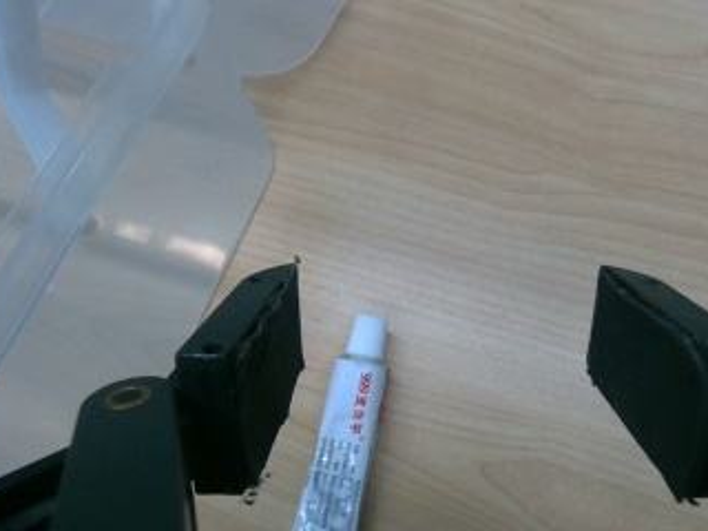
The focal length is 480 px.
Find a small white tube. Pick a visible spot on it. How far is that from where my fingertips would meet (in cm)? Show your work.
Where the fingertips would meet: at (442, 293), depth ≈ 11.2 cm
Small white tube: at (330, 498), depth ≈ 16.9 cm
Ahead = object depth − fingertip depth = 16.9 − 11.2 = 5.7 cm
Right of the fingertips ≈ -3.5 cm
Down from the fingertips ≈ 7.6 cm
Total distance = √(ahead² + right² + down²) = √(5.7² + (-3.5)² + 7.6²) = 10.1 cm
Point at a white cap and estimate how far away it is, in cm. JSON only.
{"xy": [368, 337], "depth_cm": 18.5}
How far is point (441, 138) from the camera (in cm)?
23.0
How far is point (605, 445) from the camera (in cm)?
18.4
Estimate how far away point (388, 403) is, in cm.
19.3
